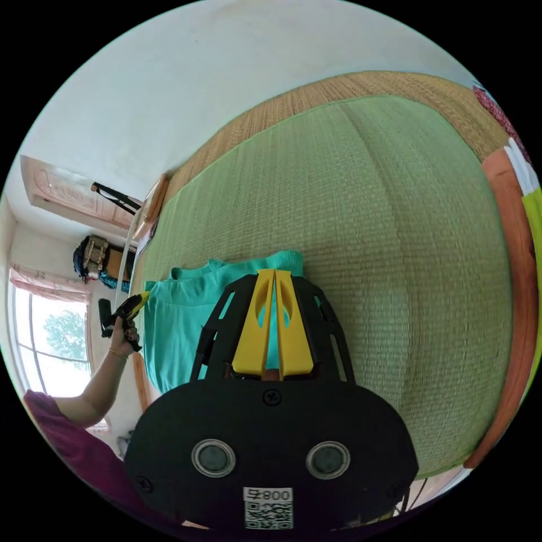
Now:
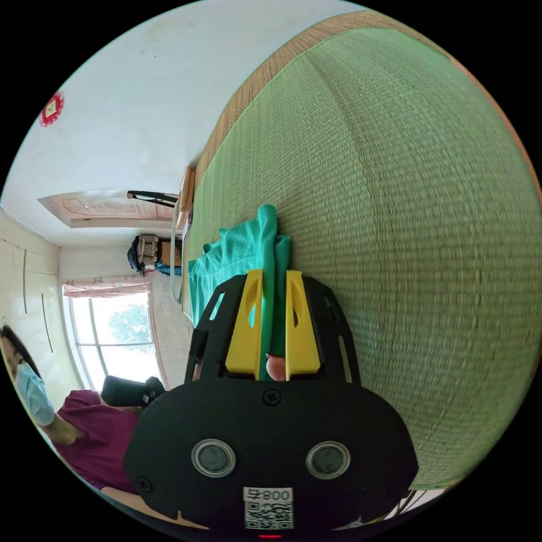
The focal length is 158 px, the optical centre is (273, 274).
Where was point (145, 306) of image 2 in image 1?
[82, 318]
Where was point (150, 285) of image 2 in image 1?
[90, 295]
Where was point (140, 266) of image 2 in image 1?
[84, 271]
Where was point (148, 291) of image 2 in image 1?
[88, 301]
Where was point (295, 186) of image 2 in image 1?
[324, 239]
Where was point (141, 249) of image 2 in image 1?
[88, 252]
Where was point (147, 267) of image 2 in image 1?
[90, 274]
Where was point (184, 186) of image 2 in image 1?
[154, 195]
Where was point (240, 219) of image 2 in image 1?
[235, 254]
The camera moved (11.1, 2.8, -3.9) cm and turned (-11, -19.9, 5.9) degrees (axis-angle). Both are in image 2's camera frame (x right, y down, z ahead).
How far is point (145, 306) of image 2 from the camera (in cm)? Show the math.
In image 1: (82, 318)
Lens distortion: too large to triangulate
Depth ≈ 313.3 cm
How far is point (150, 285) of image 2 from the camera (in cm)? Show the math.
In image 1: (90, 295)
Lens distortion: too large to triangulate
Depth ≈ 309.1 cm
